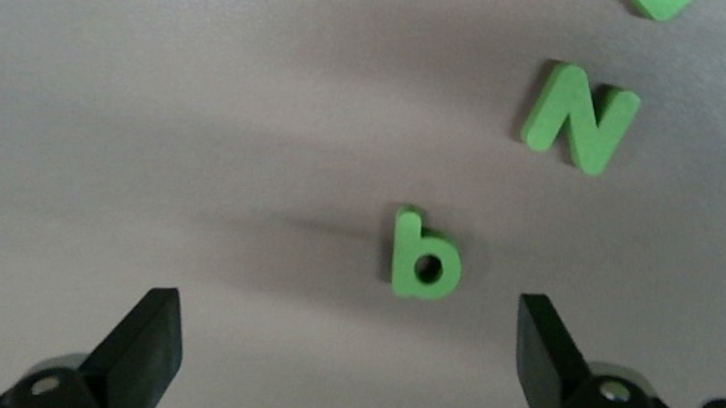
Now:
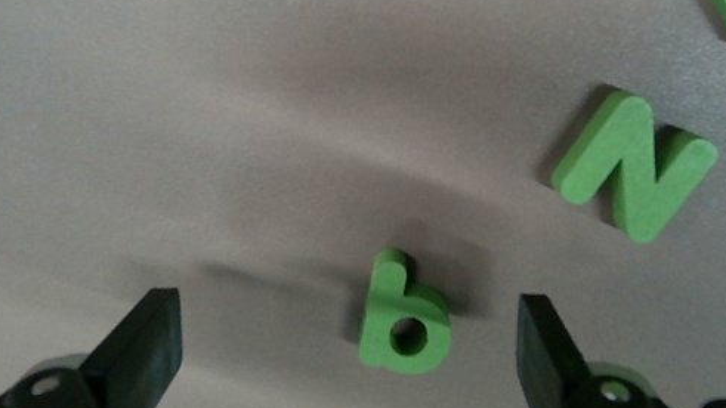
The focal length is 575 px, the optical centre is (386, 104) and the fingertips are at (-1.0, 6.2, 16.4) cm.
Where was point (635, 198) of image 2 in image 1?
[583, 142]
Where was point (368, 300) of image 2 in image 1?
[395, 245]
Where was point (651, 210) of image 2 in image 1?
[597, 149]
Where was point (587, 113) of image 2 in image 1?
[540, 82]
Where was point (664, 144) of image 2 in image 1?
[600, 98]
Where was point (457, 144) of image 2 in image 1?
[446, 118]
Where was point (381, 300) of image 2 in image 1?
[404, 243]
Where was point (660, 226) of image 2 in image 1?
[606, 160]
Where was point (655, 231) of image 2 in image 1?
[603, 164]
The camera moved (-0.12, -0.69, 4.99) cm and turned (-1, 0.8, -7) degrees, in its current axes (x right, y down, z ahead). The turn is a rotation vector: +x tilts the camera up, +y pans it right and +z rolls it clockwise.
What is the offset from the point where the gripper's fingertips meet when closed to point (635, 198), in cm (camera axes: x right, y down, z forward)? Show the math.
Match in image 1: (583, 142)
Lens distortion: small
With the camera's turn undone = (583, 142) rotated by (1, -0.8, 7) degrees = (568, 155)
Disparity in x = 568 - 635 = -67 px
Pixels from centre = 568 - 386 = 182 px
Depth = (focal length · move right - pixels from centre · move ahead) / disparity = (575 · (-0.12) - 182 · 4.99) / (-67) = (-69 - 908.18) / (-67) = -977.18 / (-67) = 14.6 cm
Right of the camera = (x - centre x) · depth / focal length = (635 - 386) · 14.6 / 575 = 6.3 cm
Down from the camera = (y - centre y) · depth / focal length = (198 - 104) · 14.6 / 575 = 2.4 cm
Offset = (right, down, depth) - fingertips = (6.3, 2.4, 14.6) - (-1.0, 6.2, 16.4) = (7.3, -3.8, -1.8) cm
Between the fingers? no
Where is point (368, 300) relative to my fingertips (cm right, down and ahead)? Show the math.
Match in image 1: (395, 245)
Lens distortion: small
With the camera's turn undone = (395, 245) rotated by (1, -0.8, 7) degrees = (370, 234)
Disparity in y = 234 - 300 = -66 px
Pixels from centre = 234 - 104 = 130 px
Depth = (focal length · move down - pixels from centre · move ahead) / disparity = (575 · (-0.69) - 130 · 4.99) / (-66) = (-396.75 - 648.7) / (-66) = -1045.45 / (-66) = 15.8 cm
Right of the camera = (x - centre x) · depth / focal length = (368 - 386) · 15.8 / 575 = -0.5 cm
Down from the camera = (y - centre y) · depth / focal length = (300 - 104) · 15.8 / 575 = 5.4 cm
Offset = (right, down, depth) - fingertips = (-0.5, 5.4, 15.8) - (-1.0, 6.2, 16.4) = (0.5, -0.8, -0.6) cm
Between the fingers? yes
